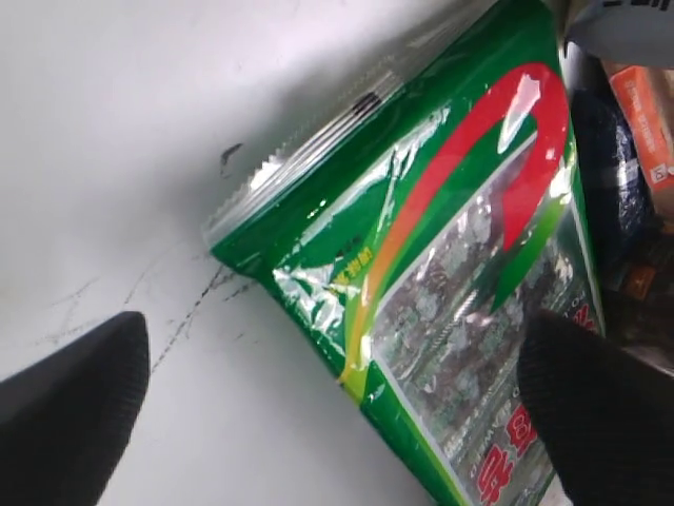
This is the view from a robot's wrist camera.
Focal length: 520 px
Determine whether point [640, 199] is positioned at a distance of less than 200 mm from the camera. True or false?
False

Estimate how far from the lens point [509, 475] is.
251 mm

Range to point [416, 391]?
190 mm

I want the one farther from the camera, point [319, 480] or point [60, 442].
Point [319, 480]

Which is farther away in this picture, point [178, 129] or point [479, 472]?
Point [479, 472]

